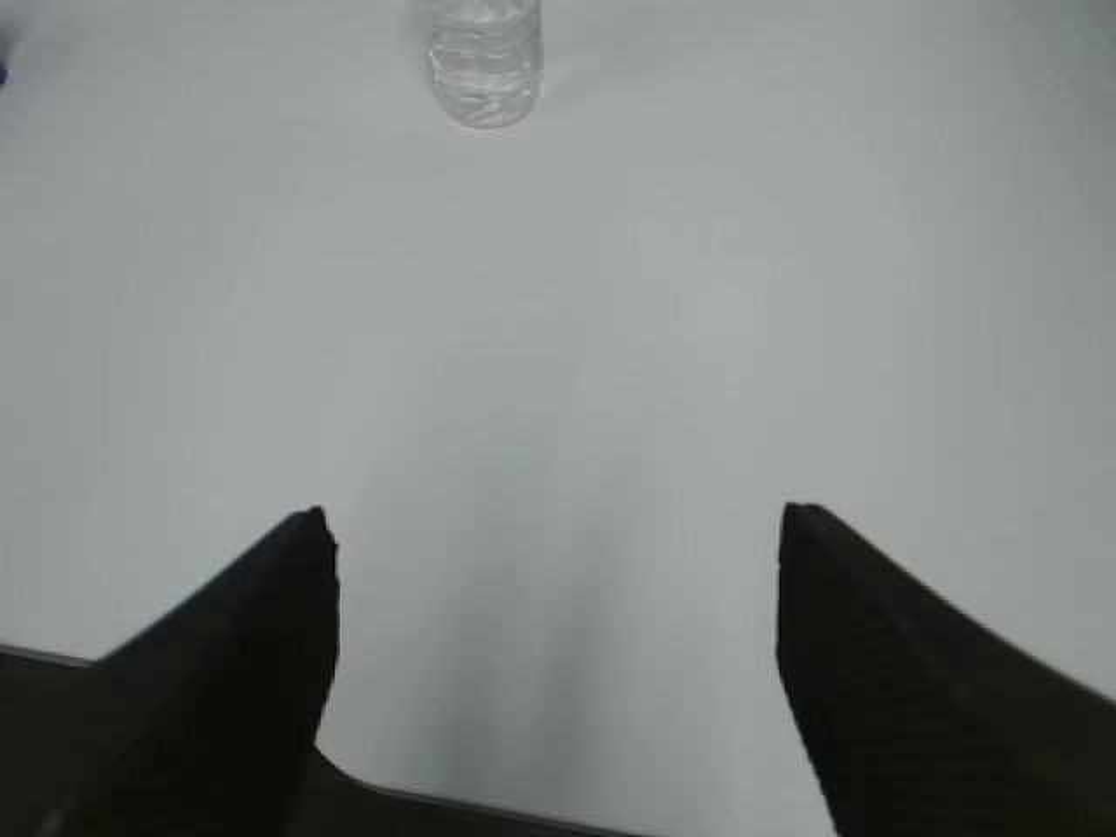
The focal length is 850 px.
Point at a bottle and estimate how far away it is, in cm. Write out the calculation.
Position in the image: (482, 42)
Edge pixels: (431, 63), (541, 63)
Span in pixels = 541 - 431 = 110 px
Real span ≈ 6.4 cm
Distance from the camera = focal length * real span / span in pixels = 850 * 6.4 / 110 = 49.5 cm
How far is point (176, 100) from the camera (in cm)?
53.6
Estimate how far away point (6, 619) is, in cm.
34.6
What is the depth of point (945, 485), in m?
0.381
